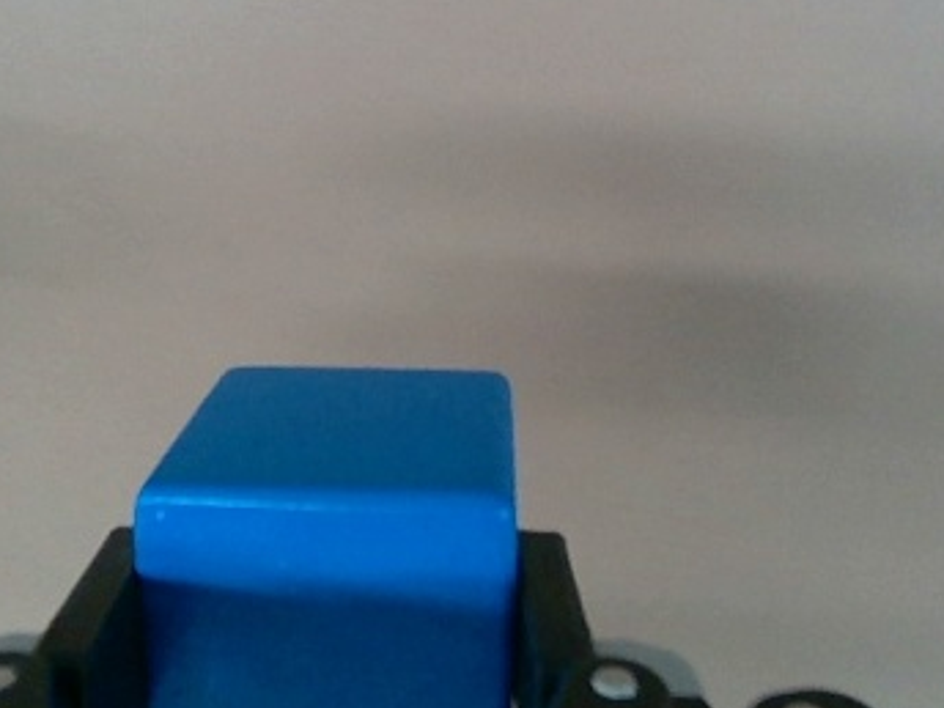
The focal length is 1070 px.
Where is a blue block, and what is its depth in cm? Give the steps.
Pixel: (325, 531)
Endpoints: (145, 591), (512, 599)
Size in pixels = sqrt((512 - 145)^2 + (599 - 591)^2) = 367 px
True size: about 4.7 cm
Distance from the camera = focal length * true size / size in pixels = 1070 * 4.7 / 367 = 13.7 cm
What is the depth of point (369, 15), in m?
0.421
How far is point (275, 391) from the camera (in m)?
0.169
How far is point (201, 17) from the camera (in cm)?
42.2
